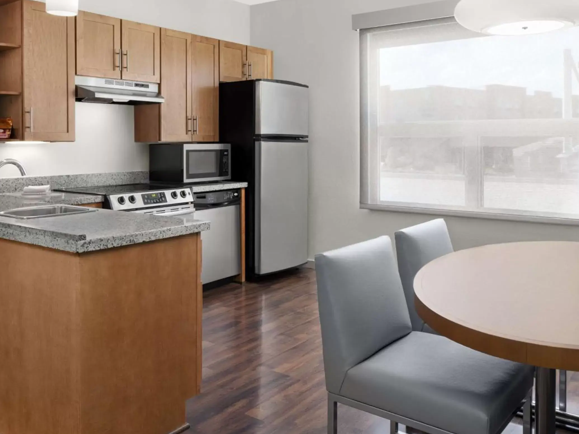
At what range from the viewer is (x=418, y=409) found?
5.64 ft

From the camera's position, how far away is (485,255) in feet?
7.72

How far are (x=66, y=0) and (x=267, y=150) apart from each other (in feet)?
9.41

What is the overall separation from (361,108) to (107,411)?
3.79m

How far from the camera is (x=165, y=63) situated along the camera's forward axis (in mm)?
4583

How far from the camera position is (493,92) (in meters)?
4.58

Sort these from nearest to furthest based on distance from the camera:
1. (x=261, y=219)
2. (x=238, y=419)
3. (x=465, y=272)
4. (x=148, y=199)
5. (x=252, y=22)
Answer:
(x=465, y=272) → (x=238, y=419) → (x=148, y=199) → (x=261, y=219) → (x=252, y=22)

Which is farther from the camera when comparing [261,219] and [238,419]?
[261,219]

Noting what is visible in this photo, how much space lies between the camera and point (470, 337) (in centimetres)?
140

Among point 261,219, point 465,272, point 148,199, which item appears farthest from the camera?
point 261,219

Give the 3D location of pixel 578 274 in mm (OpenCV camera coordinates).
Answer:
(982, 195, 2013)

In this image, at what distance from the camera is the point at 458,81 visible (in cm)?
474

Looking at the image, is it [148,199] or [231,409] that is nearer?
[231,409]

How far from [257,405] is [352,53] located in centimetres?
358

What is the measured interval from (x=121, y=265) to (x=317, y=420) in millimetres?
1095

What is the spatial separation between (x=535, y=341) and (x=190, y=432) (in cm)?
156

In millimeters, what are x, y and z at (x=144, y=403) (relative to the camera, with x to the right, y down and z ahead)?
(-553, 712, 2231)

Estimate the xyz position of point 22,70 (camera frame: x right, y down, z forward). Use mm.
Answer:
(-1670, -914, 3624)

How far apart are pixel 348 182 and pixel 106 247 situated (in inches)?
143

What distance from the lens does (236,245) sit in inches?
196

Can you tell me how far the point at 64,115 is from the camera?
3.92 m

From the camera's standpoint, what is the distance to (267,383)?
115 inches

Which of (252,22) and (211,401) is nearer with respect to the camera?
(211,401)
